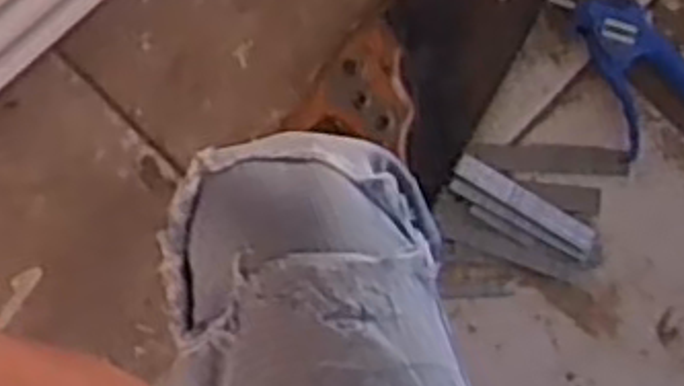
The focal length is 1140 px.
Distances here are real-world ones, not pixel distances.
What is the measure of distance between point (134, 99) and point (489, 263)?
29.9cm

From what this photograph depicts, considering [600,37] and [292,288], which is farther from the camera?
[600,37]

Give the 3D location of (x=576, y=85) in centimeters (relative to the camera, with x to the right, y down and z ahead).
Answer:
(18.5, -8.5, 89.9)

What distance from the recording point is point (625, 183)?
890 millimetres

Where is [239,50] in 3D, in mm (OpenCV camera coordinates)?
(-79, -110, 886)

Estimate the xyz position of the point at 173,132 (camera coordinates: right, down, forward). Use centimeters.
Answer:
(-12.9, -4.6, 88.3)

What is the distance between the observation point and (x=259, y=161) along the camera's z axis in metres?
0.549

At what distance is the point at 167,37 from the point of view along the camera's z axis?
884 mm

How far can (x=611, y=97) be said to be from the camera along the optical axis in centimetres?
89.8

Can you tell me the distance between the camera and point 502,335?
87.0 cm

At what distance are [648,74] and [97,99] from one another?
0.426m

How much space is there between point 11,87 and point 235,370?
1.330 feet

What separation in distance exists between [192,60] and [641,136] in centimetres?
35.8

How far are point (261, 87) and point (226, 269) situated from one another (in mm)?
372

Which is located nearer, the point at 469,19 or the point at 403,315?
the point at 403,315

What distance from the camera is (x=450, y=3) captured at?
0.880 metres

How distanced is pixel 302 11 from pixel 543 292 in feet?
0.942

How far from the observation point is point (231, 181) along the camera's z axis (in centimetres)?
54.1

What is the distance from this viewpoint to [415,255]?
56.8 cm

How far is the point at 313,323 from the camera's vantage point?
20.75 inches

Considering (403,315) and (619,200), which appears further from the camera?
(619,200)
